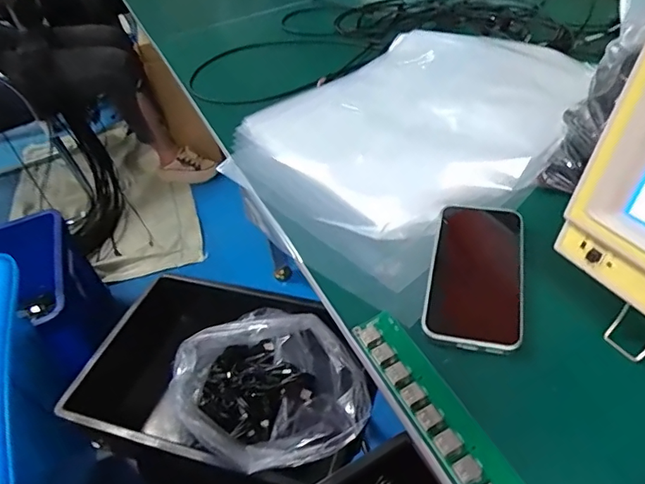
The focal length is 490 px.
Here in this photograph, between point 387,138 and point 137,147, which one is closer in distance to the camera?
point 387,138

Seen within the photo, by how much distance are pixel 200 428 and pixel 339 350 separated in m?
0.170

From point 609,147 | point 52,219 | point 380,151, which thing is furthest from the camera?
point 52,219

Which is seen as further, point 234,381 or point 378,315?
point 234,381

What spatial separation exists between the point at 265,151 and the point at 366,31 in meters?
0.411

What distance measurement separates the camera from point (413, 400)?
1.125 feet

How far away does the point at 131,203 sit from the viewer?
179.9 centimetres

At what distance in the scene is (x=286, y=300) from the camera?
2.294 feet

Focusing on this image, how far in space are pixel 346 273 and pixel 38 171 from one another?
6.697 feet

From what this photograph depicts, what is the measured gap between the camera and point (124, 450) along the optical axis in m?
0.648

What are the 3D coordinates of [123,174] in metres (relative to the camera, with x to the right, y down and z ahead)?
(-0.767, -0.262, 1.900)

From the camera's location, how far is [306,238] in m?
0.486

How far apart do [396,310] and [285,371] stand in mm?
258

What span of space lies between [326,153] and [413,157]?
0.103 m

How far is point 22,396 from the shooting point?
791 mm

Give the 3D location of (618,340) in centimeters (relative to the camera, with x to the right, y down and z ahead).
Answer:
(22.6, 7.5, 36.4)

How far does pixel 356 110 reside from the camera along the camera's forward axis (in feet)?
2.012

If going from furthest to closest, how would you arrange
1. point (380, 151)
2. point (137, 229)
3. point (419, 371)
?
1. point (137, 229)
2. point (380, 151)
3. point (419, 371)

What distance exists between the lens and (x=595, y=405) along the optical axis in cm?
35.6

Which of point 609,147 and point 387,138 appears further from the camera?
point 387,138

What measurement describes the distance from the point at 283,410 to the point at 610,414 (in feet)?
1.222

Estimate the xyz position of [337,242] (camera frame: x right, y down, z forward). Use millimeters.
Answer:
(15, 0, 480)

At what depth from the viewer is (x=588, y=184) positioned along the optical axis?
0.940ft
